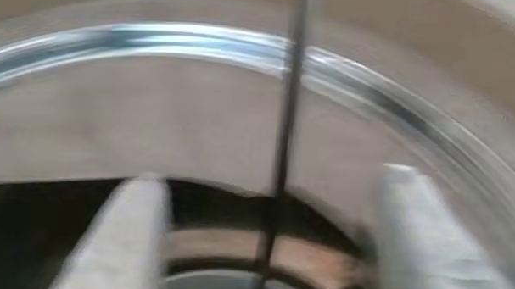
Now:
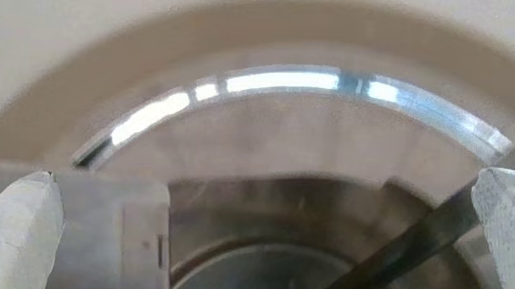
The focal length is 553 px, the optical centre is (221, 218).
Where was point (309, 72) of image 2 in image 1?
[182, 26]
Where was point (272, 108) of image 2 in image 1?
[124, 76]
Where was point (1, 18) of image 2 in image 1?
out of view
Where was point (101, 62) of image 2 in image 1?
out of view
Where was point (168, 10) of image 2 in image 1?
out of view
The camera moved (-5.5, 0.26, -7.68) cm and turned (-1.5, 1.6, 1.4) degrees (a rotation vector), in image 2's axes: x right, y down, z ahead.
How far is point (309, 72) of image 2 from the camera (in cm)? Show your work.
Same point in image 1: (182, 26)
Lens distortion: small
Without the rotation = (182, 26) rotated by (1.5, -1.6, -1.4) degrees = (161, 10)
Parallax in x = 161 - 309 = -148 px
Pixels from centre = 161 - 221 = -60 px
Depth = (focal length * move right - pixels from centre * move ahead) / parallax = (553 * (-5.5) - (-60) * (-7.68)) / (-148) = (-3041.5 - 460.8) / (-148) = -3502.3 / (-148) = 23.7 cm
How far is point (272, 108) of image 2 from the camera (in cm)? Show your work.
Same point in image 1: (124, 76)
Lens distortion: small
Without the rotation = (124, 76) rotated by (1.5, -1.6, -1.4) degrees = (104, 62)
Parallax in x = 104 - 272 = -168 px
Pixels from centre = 104 - 221 = -117 px
Depth = (focal length * move right - pixels from centre * move ahead) / parallax = (553 * (-5.5) - (-117) * (-7.68)) / (-168) = (-3041.5 - 898.56) / (-168) = -3940.06 / (-168) = 23.5 cm
